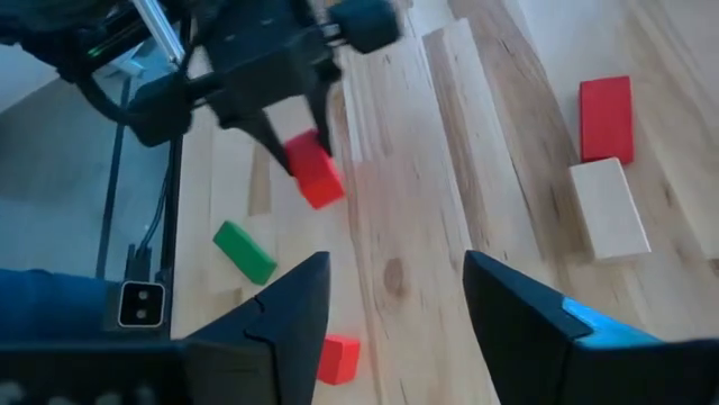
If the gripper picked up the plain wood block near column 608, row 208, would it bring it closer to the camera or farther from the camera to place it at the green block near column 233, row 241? farther
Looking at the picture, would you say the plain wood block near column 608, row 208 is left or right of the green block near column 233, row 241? right
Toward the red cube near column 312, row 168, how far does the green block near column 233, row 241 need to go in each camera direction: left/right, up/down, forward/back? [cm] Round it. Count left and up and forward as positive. -9, +6, -7
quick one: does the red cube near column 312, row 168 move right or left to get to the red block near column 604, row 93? right
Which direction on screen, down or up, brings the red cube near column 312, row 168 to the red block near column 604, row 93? up
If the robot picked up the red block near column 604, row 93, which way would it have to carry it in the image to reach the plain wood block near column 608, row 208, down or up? down
